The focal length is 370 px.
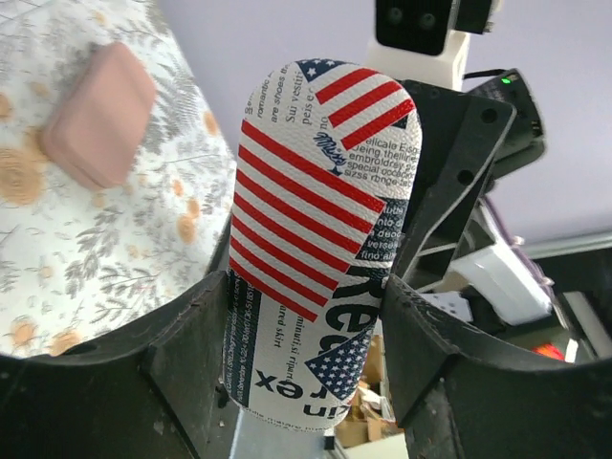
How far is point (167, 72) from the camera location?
20.59 inches

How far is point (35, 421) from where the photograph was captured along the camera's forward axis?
4.9 centimetres

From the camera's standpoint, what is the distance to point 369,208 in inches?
4.65

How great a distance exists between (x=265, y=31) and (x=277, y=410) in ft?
1.88

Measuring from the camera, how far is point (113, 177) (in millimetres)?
341

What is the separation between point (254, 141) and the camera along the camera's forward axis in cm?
11.4

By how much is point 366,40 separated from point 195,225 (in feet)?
1.27

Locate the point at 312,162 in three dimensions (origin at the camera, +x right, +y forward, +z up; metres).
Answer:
(0.001, 0.112, 0.021)

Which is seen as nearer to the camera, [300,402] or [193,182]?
[300,402]

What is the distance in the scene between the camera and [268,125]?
0.369ft

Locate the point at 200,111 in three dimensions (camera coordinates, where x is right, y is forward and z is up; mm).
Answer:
(-171, 593, 194)

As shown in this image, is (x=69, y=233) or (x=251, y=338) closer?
(x=251, y=338)

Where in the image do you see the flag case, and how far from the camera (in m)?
[316, 191], 0.115 m

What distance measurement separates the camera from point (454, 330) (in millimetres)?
89

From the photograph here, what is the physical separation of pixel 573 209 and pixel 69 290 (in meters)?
0.87

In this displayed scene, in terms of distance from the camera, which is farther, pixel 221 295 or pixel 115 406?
pixel 221 295

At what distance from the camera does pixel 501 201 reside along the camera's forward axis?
0.75 meters

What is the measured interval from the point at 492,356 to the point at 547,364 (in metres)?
0.01
